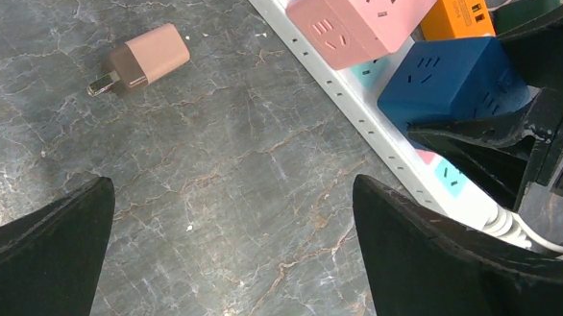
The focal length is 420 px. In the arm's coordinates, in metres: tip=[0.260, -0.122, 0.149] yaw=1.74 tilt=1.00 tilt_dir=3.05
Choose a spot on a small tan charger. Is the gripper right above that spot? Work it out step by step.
Small tan charger: at (150, 56)
Spot straight below the gripper: (155, 175)
Gap right in the image ≈ -0.012 m
Gap up in the image ≈ 0.069 m
Image right, in the arm's axes = (cos(yaw), sin(yaw)) = (cos(1.74), sin(1.74)) = (-0.168, 0.986)
Image up, in the arm's axes = (-sin(yaw), cos(yaw)) = (-0.986, -0.168)
Move = gap right × image right + gap up × image up = -0.012 × (-0.168, 0.986) + 0.069 × (-0.986, -0.168) = (-0.066, -0.023) m
Target = tip + move = (0.260, -0.122) + (-0.066, -0.023) = (0.194, -0.145) m
Length of the move = √((-0.066)² + (-0.023)²) = 0.070 m
Lined up (within 0.02 m)? 0.070 ≥ 0.02, so no
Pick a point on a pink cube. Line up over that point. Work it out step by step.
Pink cube: at (361, 7)
Spot straight below the gripper: (155, 175)
Gap right in the image ≈ 0.101 m
Gap up in the image ≈ 0.097 m
Image right, in the arm's axes = (cos(yaw), sin(yaw)) = (cos(1.74), sin(1.74)) = (-0.168, 0.986)
Image up, in the arm's axes = (-sin(yaw), cos(yaw)) = (-0.986, -0.168)
Move = gap right × image right + gap up × image up = 0.101 × (-0.168, 0.986) + 0.097 × (-0.986, -0.168) = (-0.113, 0.083) m
Target = tip + move = (0.260, -0.122) + (-0.113, 0.083) = (0.147, -0.039) m
Length of the move = √((-0.113)² + 0.083²) = 0.140 m
Lined up to begin with (within 0.02 m)? 0.140 ≥ 0.02, so no
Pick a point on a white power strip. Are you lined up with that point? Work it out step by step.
White power strip: at (438, 185)
Spot straight below the gripper: (155, 175)
Gap right in the image ≈ 0.227 m
Gap up in the image ≈ -0.011 m
Image right, in the arm's axes = (cos(yaw), sin(yaw)) = (cos(1.74), sin(1.74)) = (-0.168, 0.986)
Image up, in the arm's axes = (-sin(yaw), cos(yaw)) = (-0.986, -0.168)
Move = gap right × image right + gap up × image up = 0.227 × (-0.168, 0.986) + (-0.011) × (-0.986, -0.168) = (-0.027, 0.226) m
Target = tip + move = (0.260, -0.122) + (-0.027, 0.226) = (0.233, 0.104) m
Length of the move = √((-0.027)² + 0.226²) = 0.228 m
Lined up (within 0.02 m)? 0.228 ≥ 0.02, so no
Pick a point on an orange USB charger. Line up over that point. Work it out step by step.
Orange USB charger: at (458, 17)
Spot straight below the gripper: (155, 175)
Gap right in the image ≈ 0.252 m
Gap up in the image ≈ 0.131 m
Image right, in the arm's axes = (cos(yaw), sin(yaw)) = (cos(1.74), sin(1.74)) = (-0.168, 0.986)
Image up, in the arm's axes = (-sin(yaw), cos(yaw)) = (-0.986, -0.168)
Move = gap right × image right + gap up × image up = 0.252 × (-0.168, 0.986) + 0.131 × (-0.986, -0.168) = (-0.172, 0.226) m
Target = tip + move = (0.260, -0.122) + (-0.172, 0.226) = (0.088, 0.104) m
Length of the move = √((-0.172)² + 0.226²) = 0.284 m
Lined up to begin with (within 0.02 m)? 0.284 ≥ 0.02, so no
